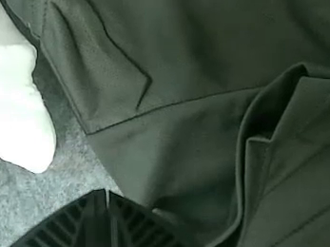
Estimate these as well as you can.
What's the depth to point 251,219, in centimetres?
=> 20.5 cm
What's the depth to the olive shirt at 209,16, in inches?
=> 7.8 in
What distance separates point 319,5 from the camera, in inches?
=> 7.7 in
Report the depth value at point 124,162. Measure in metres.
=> 0.210 m
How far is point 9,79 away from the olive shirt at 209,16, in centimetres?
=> 9.3 cm
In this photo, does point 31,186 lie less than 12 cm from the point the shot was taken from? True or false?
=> False
